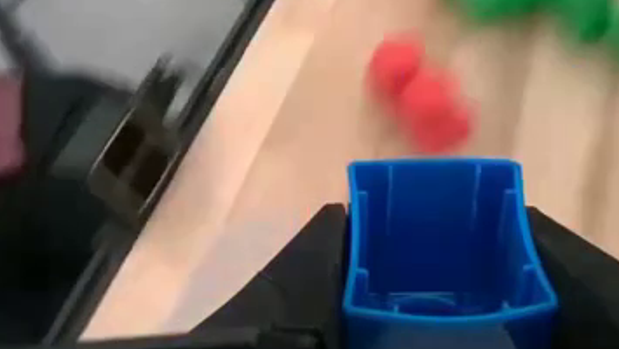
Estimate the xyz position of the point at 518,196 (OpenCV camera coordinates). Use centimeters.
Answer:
(3.6, 0.4, 9.2)

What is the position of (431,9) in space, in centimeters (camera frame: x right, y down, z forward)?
(7.9, -10.6, 34.9)

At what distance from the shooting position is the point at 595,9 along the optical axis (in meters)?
0.282

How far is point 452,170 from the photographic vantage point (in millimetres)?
97

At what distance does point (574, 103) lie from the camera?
0.284m

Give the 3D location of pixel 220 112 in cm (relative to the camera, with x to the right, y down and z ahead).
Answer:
(-5.3, -3.9, 35.3)

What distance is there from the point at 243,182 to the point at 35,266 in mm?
400

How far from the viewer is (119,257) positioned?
31.8cm

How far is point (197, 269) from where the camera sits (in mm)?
301

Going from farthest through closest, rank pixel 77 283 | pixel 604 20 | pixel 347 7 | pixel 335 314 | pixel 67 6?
pixel 67 6 > pixel 347 7 > pixel 77 283 > pixel 604 20 > pixel 335 314

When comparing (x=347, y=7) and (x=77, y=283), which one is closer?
(x=77, y=283)

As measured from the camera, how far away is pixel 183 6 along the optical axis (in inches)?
68.70

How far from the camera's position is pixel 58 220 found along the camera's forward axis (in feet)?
2.047

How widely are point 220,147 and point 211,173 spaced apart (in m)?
0.018

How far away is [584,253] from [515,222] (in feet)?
0.049

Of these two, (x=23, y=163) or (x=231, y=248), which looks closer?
(x=231, y=248)

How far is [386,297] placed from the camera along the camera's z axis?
109 millimetres

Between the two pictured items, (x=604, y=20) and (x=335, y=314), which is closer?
(x=335, y=314)

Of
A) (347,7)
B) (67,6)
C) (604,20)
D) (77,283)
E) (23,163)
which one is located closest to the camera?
(604,20)

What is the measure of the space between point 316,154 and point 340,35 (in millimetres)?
91

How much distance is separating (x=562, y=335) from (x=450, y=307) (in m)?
0.030

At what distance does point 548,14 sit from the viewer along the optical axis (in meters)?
0.315

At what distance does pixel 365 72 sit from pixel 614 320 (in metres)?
0.285
